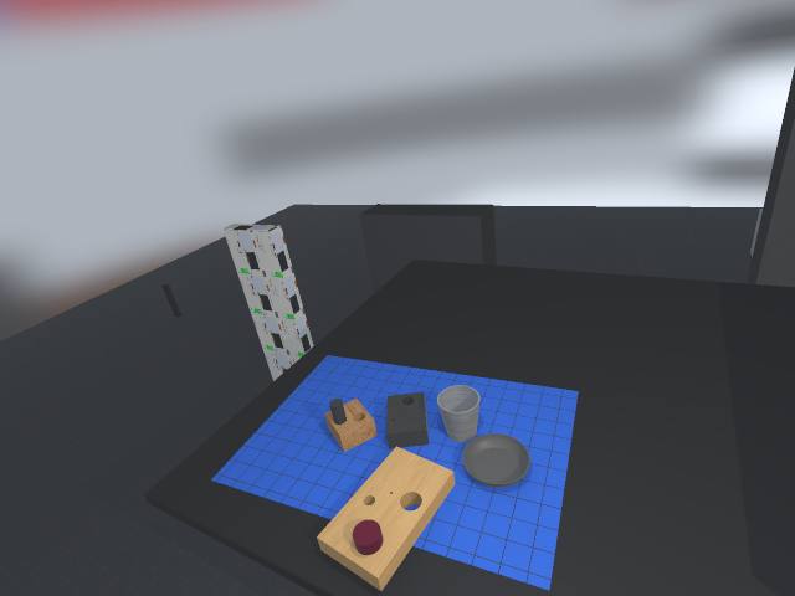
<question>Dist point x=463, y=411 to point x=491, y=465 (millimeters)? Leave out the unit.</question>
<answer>107</answer>
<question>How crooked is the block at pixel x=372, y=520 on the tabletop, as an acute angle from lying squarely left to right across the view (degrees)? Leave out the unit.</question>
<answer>54</answer>
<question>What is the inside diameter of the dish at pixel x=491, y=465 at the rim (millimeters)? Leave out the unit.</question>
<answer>116</answer>
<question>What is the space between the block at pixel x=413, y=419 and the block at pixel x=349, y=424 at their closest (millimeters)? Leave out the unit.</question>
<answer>26</answer>
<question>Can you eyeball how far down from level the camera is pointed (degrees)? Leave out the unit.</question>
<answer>27</answer>
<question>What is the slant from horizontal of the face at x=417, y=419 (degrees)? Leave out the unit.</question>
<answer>0</answer>
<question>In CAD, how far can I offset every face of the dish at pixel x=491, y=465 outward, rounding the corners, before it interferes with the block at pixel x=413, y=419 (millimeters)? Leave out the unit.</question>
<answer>80</answer>
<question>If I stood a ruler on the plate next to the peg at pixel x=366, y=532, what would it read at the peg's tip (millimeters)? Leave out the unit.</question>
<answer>22</answer>
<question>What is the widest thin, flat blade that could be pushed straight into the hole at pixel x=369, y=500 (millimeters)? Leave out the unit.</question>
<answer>20</answer>
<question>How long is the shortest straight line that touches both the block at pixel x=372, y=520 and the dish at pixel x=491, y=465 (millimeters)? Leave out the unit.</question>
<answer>25</answer>
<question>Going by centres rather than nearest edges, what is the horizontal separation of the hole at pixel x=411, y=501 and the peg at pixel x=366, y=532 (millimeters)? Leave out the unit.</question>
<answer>94</answer>
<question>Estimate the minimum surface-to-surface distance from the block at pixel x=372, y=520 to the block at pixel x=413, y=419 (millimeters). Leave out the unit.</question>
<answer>28</answer>
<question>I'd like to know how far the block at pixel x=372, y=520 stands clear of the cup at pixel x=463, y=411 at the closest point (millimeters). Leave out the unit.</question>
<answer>84</answer>
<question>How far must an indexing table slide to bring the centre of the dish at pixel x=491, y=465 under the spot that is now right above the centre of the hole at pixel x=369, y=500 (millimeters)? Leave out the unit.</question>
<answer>239</answer>
